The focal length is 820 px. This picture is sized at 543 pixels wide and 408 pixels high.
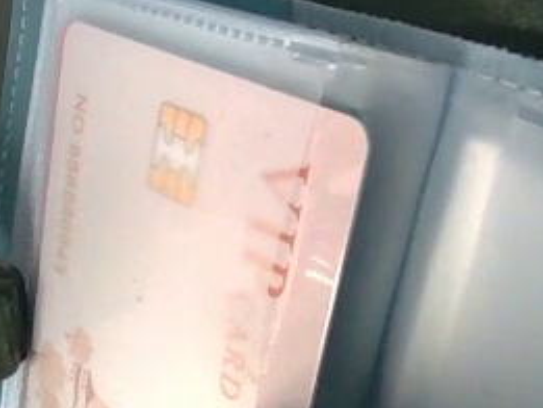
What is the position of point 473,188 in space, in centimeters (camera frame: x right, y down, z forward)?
(2.0, -0.2, 8.3)

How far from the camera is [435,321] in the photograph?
8.6 centimetres

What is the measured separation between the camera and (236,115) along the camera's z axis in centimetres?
9.3

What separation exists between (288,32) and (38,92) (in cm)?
5.1

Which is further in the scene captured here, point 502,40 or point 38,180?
point 38,180

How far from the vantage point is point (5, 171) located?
0.140m

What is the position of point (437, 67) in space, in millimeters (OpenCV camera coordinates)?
(17, -14, 84)

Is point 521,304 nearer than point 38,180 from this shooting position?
Yes

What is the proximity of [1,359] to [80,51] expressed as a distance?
49 mm

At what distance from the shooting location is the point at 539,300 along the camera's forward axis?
0.079 metres

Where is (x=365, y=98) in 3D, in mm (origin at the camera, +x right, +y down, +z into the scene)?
(10, -11, 84)

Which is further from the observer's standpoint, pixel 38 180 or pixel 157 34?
pixel 38 180

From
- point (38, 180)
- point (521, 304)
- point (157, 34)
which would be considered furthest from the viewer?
point (38, 180)

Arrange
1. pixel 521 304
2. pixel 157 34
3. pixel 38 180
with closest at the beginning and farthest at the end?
pixel 521 304, pixel 157 34, pixel 38 180

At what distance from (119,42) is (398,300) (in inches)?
1.97

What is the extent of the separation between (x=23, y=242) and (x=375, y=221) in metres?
0.066

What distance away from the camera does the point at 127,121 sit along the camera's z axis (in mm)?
107

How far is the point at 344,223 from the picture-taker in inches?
3.33

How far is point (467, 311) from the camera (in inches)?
3.31

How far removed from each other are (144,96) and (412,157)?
37mm

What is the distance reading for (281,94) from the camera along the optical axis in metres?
0.089

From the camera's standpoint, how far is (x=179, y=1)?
102 millimetres
